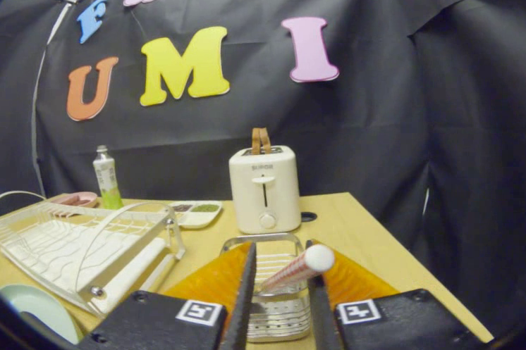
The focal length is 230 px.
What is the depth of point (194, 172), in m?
0.72
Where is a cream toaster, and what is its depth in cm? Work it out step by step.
Location: (262, 172)
Edge pixels: (232, 193), (298, 186)
Span in pixels = √((298 − 232)² + (193 − 186)²) = 66 px
Actual span ≈ 11.5 cm
Distance = focal length × actual span / span in pixels = 230 × 11.5 / 66 = 40.1 cm
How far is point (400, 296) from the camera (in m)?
0.06
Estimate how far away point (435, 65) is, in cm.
59.3
